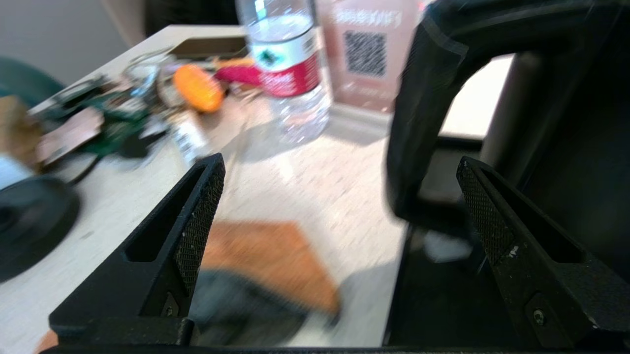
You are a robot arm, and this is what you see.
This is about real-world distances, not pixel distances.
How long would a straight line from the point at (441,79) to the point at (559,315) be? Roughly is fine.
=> The straight-line distance between the point at (441,79) and the point at (559,315) is 89mm.
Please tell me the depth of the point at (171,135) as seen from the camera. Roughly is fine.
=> In camera coordinates, the point at (171,135) has a depth of 402mm.
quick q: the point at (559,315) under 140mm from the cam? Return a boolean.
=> True
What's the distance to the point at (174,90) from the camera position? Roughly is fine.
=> Along the camera's viewing axis, the point at (174,90) is 454mm out.
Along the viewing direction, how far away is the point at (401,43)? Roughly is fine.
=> The depth of the point at (401,43) is 298mm.
